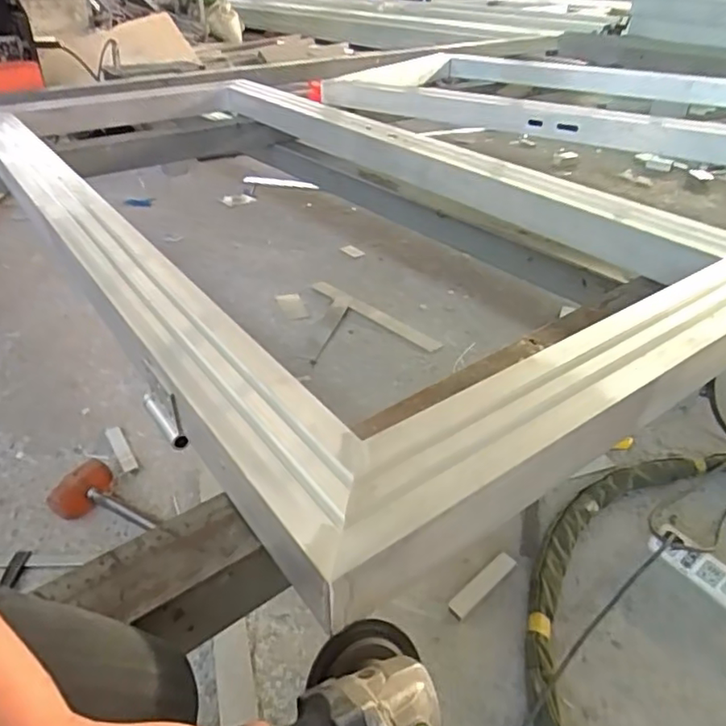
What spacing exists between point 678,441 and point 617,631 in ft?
1.75

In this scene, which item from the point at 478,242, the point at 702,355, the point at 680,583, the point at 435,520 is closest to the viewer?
the point at 435,520

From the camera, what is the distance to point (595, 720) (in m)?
0.80

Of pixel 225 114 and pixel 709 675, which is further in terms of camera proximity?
pixel 225 114

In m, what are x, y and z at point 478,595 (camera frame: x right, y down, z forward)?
(0.184, 0.370, 0.938)

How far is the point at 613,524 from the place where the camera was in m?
1.07

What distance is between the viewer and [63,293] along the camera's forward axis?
1.73 meters

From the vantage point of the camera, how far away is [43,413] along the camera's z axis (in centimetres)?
132.3

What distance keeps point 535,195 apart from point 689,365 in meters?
0.54

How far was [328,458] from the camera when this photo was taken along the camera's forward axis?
19.55 inches

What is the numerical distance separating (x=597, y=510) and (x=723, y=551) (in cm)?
22.1

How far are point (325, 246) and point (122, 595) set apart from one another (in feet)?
5.65

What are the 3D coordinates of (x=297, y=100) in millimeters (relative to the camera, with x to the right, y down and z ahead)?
(-181, -727, 1615)

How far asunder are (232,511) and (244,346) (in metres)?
0.18

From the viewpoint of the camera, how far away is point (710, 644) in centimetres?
88.8

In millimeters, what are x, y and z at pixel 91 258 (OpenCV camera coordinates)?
(-374, -144, 808)

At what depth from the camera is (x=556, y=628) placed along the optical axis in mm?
921

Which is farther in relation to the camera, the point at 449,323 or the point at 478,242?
the point at 449,323

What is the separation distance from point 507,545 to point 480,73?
2138mm

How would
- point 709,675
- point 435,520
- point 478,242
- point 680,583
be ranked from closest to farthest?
point 435,520
point 709,675
point 680,583
point 478,242

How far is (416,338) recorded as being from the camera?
1599mm

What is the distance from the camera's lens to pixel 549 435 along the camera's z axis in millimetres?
514

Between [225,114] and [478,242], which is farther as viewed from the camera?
[225,114]
